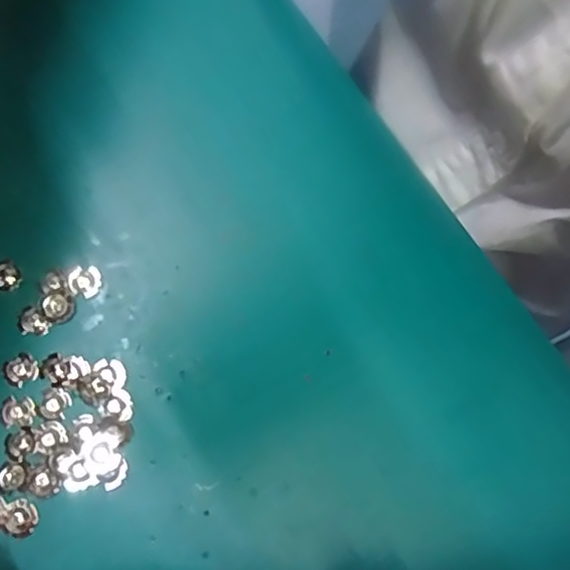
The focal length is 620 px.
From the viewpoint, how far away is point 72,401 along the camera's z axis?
191 millimetres

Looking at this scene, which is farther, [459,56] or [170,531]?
[459,56]

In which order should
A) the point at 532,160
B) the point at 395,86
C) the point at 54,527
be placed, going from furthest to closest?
the point at 395,86 → the point at 532,160 → the point at 54,527

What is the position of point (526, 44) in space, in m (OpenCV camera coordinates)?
(0.082, -0.082, 0.214)

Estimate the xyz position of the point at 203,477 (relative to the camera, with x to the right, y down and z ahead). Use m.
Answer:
(-0.025, 0.058, 0.190)

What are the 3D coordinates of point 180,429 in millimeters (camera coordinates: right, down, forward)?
(-32, 44, 192)

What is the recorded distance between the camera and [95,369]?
19.4 cm

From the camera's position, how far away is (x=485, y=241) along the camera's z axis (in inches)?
11.21

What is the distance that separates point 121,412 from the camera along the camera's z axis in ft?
0.625

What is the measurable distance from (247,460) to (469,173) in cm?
17.2

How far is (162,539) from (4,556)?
46mm

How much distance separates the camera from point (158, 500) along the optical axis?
187 mm

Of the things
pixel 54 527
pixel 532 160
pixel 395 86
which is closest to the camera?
pixel 54 527

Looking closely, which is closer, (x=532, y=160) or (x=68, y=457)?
(x=68, y=457)

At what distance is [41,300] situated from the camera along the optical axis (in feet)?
0.642

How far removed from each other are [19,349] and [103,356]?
2.7cm

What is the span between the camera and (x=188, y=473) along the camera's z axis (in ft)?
0.623

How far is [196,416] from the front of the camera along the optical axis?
0.195m

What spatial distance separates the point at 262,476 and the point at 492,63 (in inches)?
6.49

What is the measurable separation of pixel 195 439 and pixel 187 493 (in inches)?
0.63

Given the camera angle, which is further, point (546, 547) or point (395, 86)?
point (395, 86)

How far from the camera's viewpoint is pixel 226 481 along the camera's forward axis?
7.48 inches
